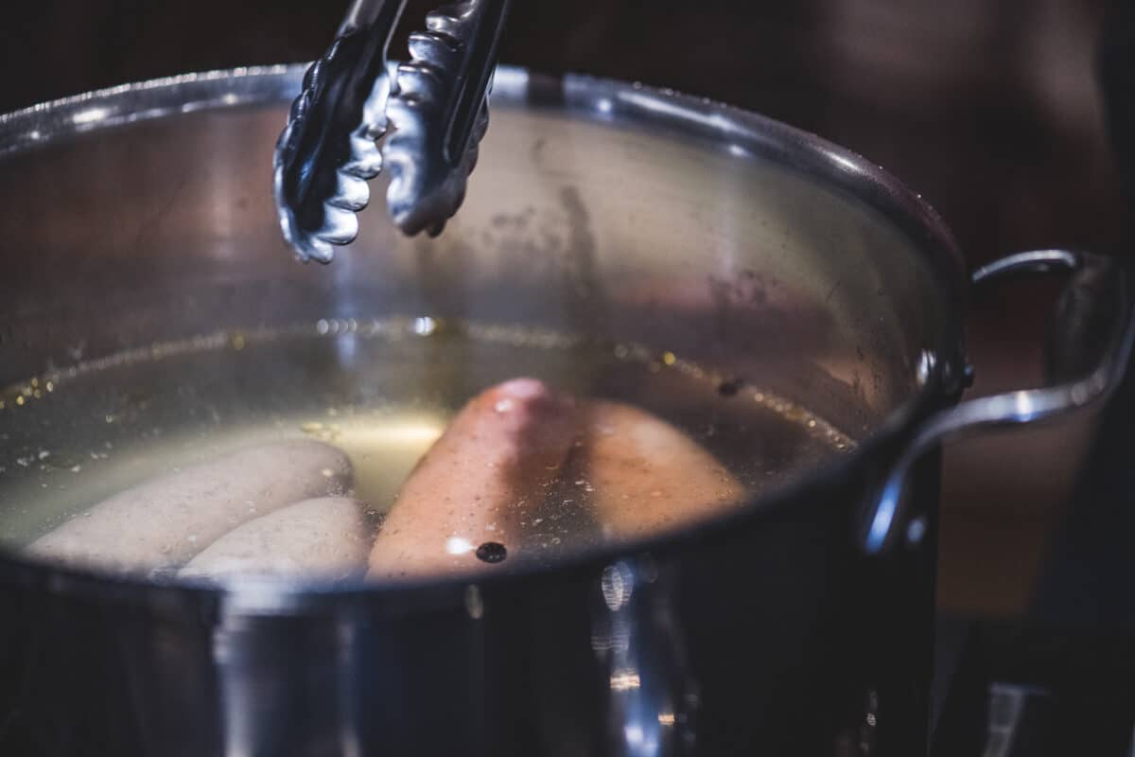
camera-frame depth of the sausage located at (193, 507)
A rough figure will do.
57 centimetres

